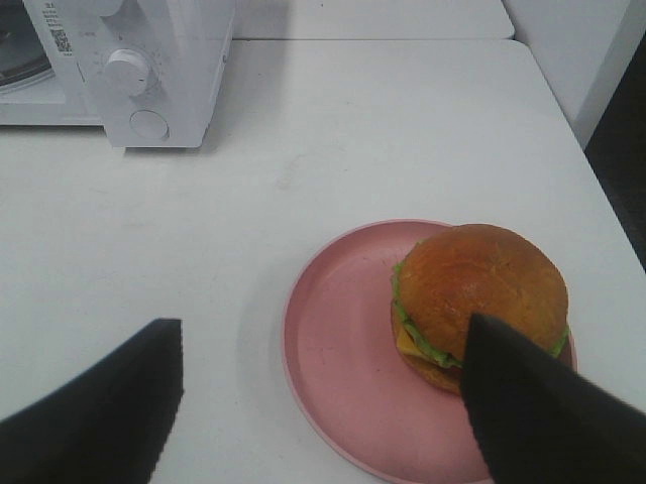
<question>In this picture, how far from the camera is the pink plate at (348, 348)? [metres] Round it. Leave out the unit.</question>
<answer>0.38</answer>
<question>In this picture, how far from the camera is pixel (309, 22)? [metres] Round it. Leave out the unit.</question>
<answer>0.72</answer>
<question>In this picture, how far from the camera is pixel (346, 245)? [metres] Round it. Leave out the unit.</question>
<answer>0.42</answer>
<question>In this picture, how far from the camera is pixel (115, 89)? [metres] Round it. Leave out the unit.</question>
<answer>0.45</answer>
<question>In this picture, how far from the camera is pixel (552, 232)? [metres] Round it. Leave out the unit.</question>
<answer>0.47</answer>
